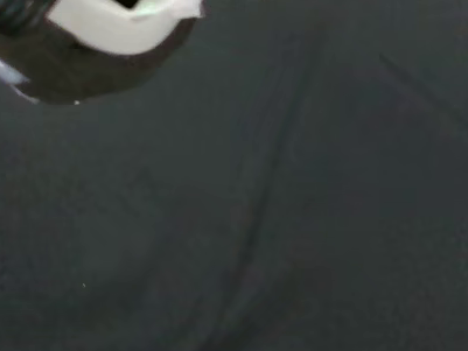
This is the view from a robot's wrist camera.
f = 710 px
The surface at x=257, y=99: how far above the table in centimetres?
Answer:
0.0 centimeters
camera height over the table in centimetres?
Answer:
32.3 centimeters
